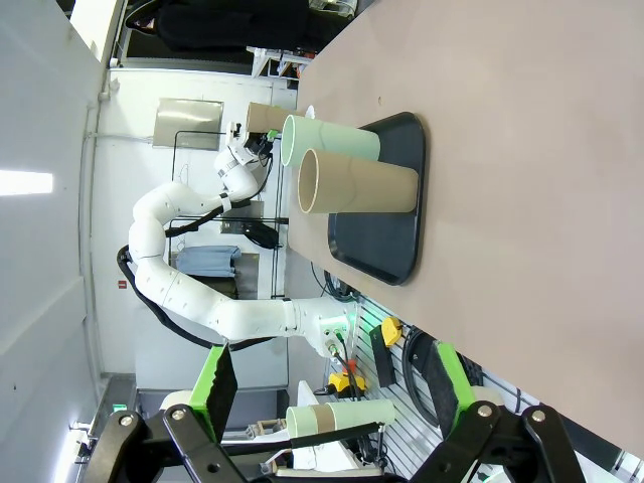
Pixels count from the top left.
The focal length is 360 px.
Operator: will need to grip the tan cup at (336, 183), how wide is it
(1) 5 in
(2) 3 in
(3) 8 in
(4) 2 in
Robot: 2
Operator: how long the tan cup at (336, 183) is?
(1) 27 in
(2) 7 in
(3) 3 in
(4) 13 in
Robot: 2
